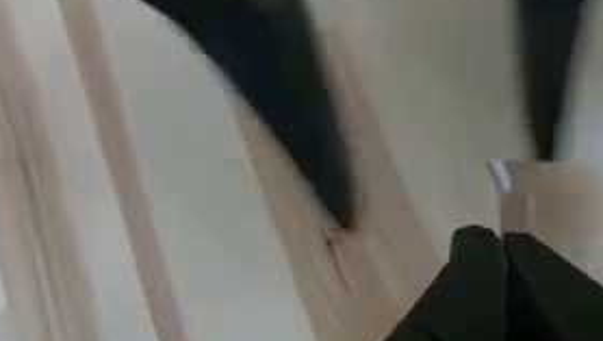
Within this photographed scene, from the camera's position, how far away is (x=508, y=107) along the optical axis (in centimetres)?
18.9

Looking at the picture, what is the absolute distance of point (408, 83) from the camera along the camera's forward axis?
0.201m

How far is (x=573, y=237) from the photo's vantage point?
178mm

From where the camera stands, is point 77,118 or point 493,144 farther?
point 77,118

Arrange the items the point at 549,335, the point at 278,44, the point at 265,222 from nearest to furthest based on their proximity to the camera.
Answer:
the point at 549,335
the point at 278,44
the point at 265,222

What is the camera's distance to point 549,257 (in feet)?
0.302

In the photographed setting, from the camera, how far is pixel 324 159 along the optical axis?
0.488 feet

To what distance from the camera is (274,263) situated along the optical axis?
8.11 inches

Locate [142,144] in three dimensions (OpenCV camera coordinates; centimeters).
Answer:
(-4.7, -0.8, 22.7)

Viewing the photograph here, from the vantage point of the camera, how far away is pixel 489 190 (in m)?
0.188

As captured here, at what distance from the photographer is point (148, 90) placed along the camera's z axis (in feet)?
0.752

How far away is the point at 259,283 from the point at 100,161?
0.212ft

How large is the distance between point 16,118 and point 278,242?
99 millimetres

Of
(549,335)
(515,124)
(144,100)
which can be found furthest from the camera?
(144,100)

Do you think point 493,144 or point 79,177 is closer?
point 493,144

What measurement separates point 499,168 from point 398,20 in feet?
0.175

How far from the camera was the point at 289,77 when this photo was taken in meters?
0.141

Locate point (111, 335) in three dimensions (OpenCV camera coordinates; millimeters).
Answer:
(-53, 47, 220)

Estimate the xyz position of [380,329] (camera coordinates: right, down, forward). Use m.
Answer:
(0.022, 0.043, 0.193)

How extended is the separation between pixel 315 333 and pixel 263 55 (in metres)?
0.090

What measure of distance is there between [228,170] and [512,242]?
0.127 meters

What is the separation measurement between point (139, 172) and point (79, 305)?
0.139 feet
